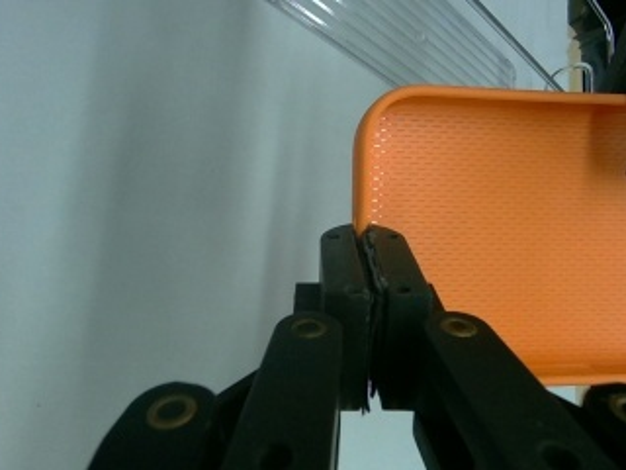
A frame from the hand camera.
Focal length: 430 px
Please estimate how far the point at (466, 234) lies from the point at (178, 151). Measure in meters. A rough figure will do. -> I get 0.12 meters.
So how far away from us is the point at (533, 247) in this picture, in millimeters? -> Roughly 106 millimeters from the viewpoint.
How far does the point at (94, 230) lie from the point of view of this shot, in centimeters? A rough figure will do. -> Depth: 15 centimeters.
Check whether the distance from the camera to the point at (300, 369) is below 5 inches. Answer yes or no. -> yes
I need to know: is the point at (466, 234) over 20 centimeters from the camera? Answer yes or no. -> no
